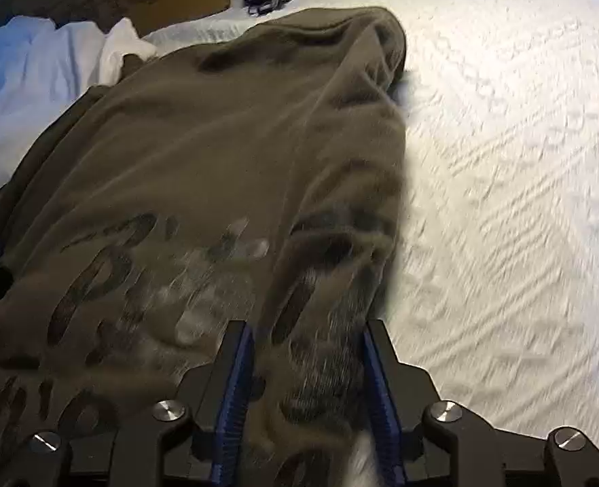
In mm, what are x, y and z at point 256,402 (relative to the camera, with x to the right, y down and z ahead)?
(-12, 43, 108)

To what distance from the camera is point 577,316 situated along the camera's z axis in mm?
111

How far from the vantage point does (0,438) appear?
0.374ft

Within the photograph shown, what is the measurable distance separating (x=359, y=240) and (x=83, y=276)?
108mm

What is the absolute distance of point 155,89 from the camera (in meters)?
0.230

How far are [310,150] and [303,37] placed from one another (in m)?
0.087

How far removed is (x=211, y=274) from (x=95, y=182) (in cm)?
9.8

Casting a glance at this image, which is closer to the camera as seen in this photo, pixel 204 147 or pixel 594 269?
pixel 594 269

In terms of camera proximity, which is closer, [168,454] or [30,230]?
[168,454]

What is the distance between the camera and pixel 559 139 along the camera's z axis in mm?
155

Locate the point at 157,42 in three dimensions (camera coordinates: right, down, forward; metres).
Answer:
(-0.132, -0.184, 0.339)

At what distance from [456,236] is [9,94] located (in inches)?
14.03

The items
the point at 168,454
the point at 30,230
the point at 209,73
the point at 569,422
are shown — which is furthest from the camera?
the point at 209,73

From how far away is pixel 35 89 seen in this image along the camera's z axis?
287 mm

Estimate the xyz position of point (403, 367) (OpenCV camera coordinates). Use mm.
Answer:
(25, 30, 96)

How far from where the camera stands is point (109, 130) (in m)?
0.214

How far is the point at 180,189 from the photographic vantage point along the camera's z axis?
6.94 inches

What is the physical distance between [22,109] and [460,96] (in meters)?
0.326

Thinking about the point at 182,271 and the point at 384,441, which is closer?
the point at 384,441

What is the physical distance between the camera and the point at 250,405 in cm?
10.8

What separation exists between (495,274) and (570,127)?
89 millimetres

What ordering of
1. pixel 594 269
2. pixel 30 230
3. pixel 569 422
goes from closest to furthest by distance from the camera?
pixel 569 422, pixel 594 269, pixel 30 230

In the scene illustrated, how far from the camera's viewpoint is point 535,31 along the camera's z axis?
0.681 feet
